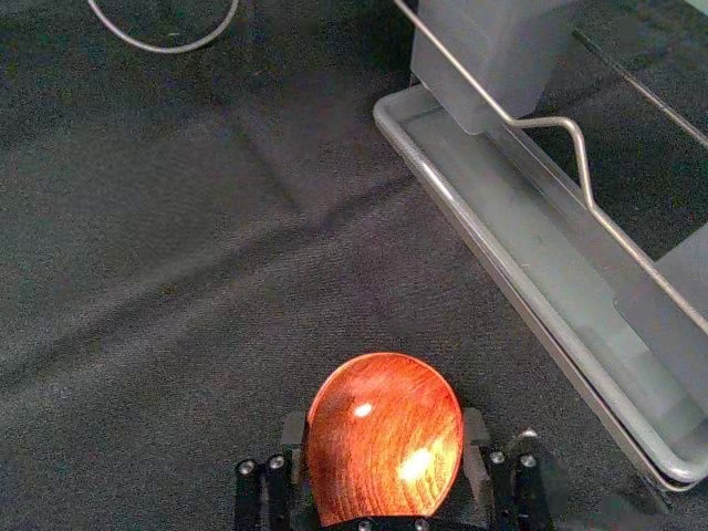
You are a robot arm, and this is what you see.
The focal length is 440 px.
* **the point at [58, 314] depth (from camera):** 0.227 metres
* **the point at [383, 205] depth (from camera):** 0.261 metres
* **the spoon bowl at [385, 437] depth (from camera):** 0.184 metres
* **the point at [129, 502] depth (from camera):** 0.185 metres
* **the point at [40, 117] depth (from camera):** 0.295 metres
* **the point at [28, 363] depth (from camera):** 0.214 metres
